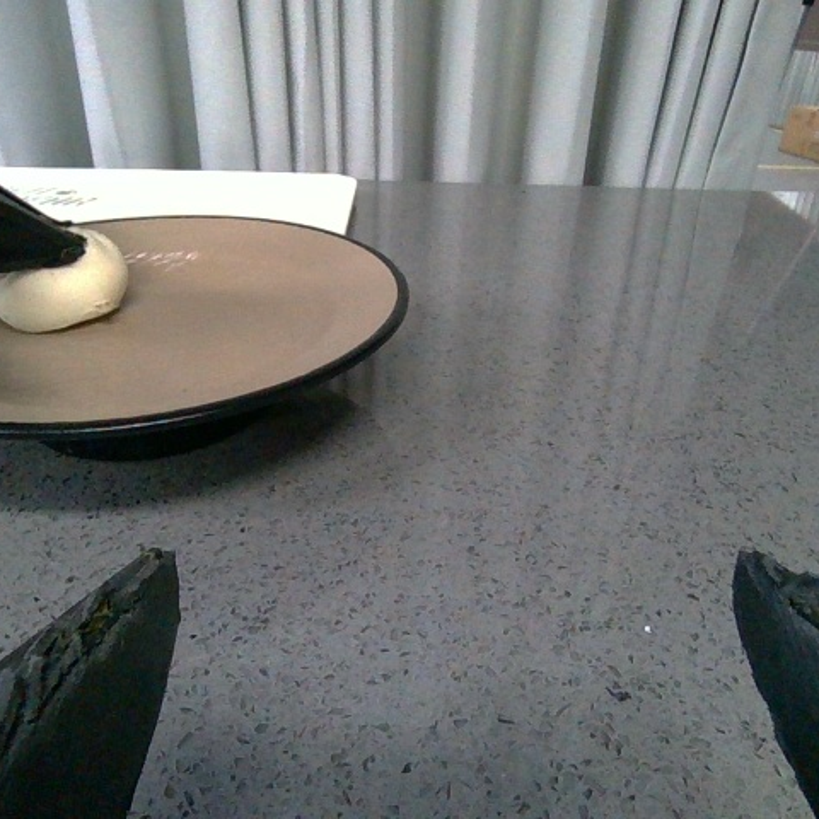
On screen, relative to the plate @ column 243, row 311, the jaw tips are lower.
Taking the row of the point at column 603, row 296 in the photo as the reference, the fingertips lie below it.
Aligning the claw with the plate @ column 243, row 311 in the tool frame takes 3.0 inches to the left and 1.9 inches down.
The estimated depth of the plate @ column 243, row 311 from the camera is 12.7 inches.
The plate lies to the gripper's left.
